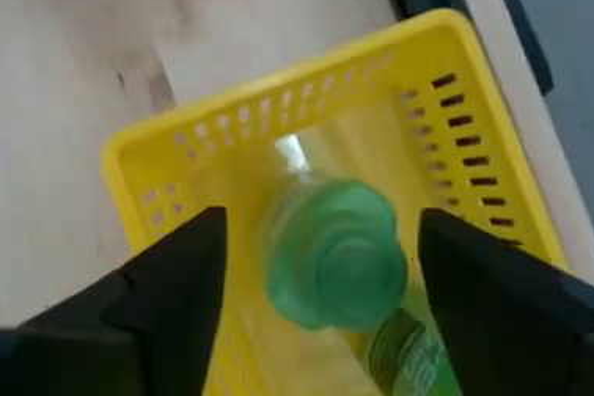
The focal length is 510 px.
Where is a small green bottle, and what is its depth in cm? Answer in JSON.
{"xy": [335, 264], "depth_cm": 9.9}
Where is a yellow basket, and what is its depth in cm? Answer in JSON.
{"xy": [385, 113], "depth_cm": 20.0}
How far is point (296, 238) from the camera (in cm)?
10.9
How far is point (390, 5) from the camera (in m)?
0.206
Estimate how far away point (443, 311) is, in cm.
9.2
